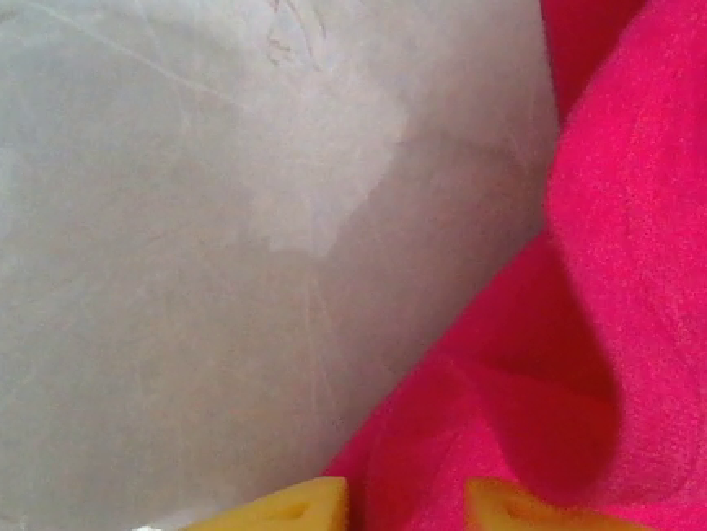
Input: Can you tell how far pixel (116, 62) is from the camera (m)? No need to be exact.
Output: Estimated at 0.08 m.
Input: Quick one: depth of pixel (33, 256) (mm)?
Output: Maybe 85 mm.
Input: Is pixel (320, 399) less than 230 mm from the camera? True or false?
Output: true
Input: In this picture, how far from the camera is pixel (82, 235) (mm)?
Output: Roughly 87 mm from the viewpoint.
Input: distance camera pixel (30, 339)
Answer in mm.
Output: 87 mm.
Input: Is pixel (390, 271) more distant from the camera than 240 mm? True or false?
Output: false
